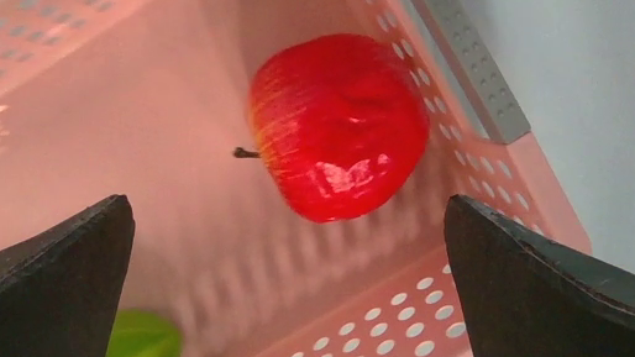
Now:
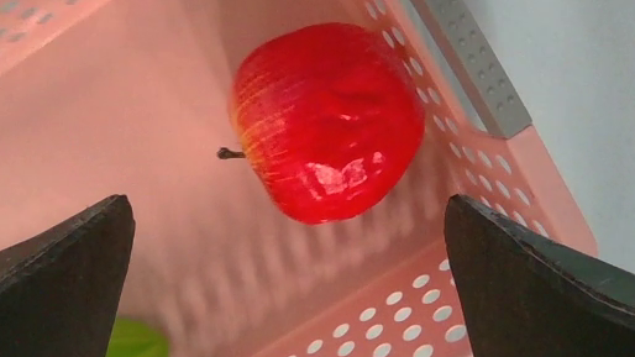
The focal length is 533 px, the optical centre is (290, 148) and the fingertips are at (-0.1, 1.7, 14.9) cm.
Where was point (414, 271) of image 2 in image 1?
[419, 273]
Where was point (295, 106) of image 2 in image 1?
[307, 109]
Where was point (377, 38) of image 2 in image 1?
[386, 49]
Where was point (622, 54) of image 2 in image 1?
[623, 69]
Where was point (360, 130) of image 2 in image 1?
[367, 132]
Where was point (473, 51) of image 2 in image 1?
[476, 61]
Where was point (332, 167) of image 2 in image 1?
[340, 166]
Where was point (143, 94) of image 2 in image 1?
[164, 96]
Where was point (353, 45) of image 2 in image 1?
[363, 54]
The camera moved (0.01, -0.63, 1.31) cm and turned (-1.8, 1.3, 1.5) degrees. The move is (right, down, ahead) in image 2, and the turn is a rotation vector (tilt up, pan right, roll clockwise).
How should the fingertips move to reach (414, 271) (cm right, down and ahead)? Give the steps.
Same point in image 1: (419, 273)
Lens distortion: small
Without the rotation = (419, 273) rotated by (1.8, -1.3, -1.5) degrees = (408, 252)
Parallax in y = 252 - 271 = -19 px
Pixels from centre = 252 - 148 = 104 px
Depth = (focal length * move down - pixels from centre * move ahead) / parallax = (533 * (-0.63) - 104 * 1.31) / (-19) = (-335.79 - 136.24) / (-19) = -472.03 / (-19) = 24.8 cm
Right of the camera = (x - centre x) * depth / focal length = (414 - 290) * 24.8 / 533 = 5.8 cm
Down from the camera = (y - centre y) * depth / focal length = (271 - 148) * 24.8 / 533 = 5.7 cm
From the fingertips = (right, down, depth) - fingertips = (5.8, 5.7, 24.8) - (-0.1, 1.7, 14.9) = (5.9, 4.0, 9.9) cm
Between the fingers? no
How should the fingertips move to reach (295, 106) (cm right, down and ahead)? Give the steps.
Same point in image 1: (307, 109)
Lens distortion: small
Without the rotation = (307, 109) rotated by (1.8, -1.3, -1.5) degrees = (294, 92)
Parallax in y = 92 - 106 = -14 px
Pixels from centre = 92 - 148 = -56 px
Depth = (focal length * move down - pixels from centre * move ahead) / parallax = (533 * (-0.63) - (-56) * 1.31) / (-14) = (-335.79 - (-73.36)) / (-14) = -262.43 / (-14) = 18.7 cm
Right of the camera = (x - centre x) * depth / focal length = (295 - 290) * 18.7 / 533 = 0.2 cm
Down from the camera = (y - centre y) * depth / focal length = (106 - 148) * 18.7 / 533 = -1.5 cm
From the fingertips = (right, down, depth) - fingertips = (0.2, -1.5, 18.7) - (-0.1, 1.7, 14.9) = (0.3, -3.2, 3.8) cm
Between the fingers? no
